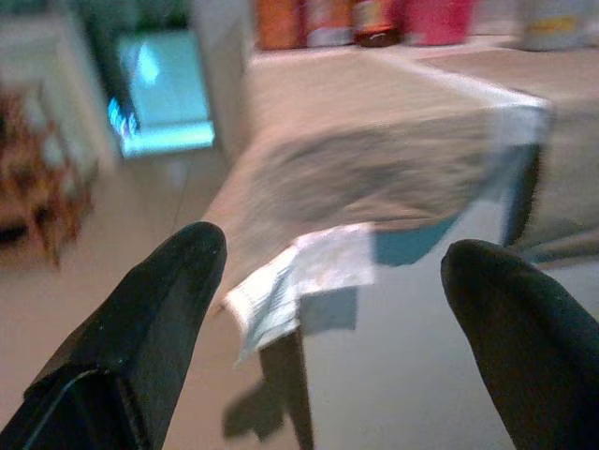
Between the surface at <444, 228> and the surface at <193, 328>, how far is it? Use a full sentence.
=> As the crow flies, the surface at <193, 328> to the surface at <444, 228> is 12.6 inches.
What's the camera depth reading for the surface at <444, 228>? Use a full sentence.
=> The z-distance from the camera to the surface at <444, 228> is 14.3 inches.
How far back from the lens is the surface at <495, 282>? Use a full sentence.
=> Looking through the camera, the surface at <495, 282> is about 3.1 inches away.
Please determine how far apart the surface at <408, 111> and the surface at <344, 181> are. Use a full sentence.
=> Going straight from the surface at <408, 111> to the surface at <344, 181> covers 2.7 inches.
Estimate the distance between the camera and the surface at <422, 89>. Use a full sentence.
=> In this image, the depth of the surface at <422, 89> is roughly 13.3 inches.
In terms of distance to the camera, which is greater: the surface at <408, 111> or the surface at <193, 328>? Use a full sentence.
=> Looking at the surface at <408, 111> and the surface at <193, 328>, the one further back is the surface at <408, 111>.
